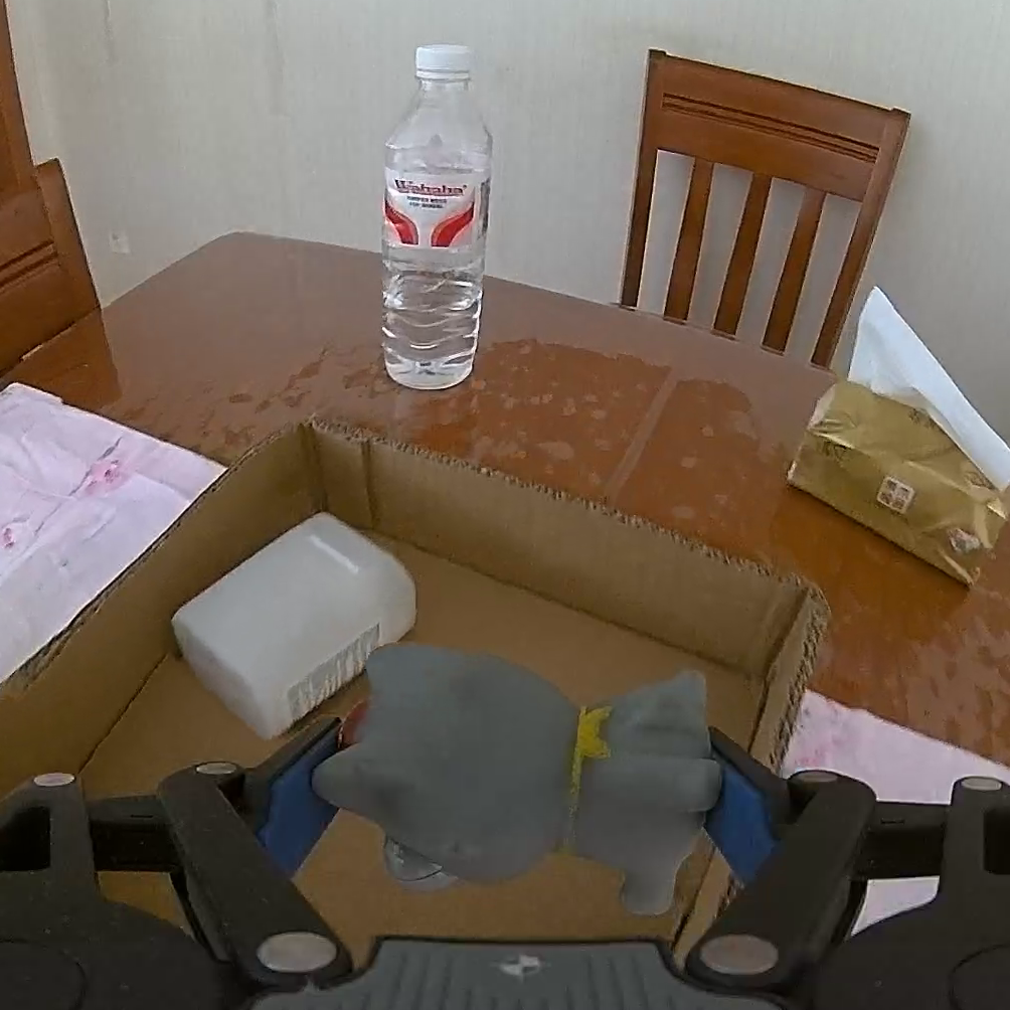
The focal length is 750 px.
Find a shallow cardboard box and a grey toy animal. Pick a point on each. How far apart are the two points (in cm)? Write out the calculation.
Shallow cardboard box: at (575, 592), depth ≈ 33.8 cm
Grey toy animal: at (475, 764), depth ≈ 12.1 cm
Difference in the image plane ≈ 3.8 cm
Depth difference = 33.8 − 12.1 = 21.7 cm
Straight-line distance = √(difference in the image plane² + depth difference²) = √(3.8² + 21.7²) = 22.0 cm
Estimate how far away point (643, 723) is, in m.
0.128
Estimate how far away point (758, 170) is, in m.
0.940
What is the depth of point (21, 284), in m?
0.515
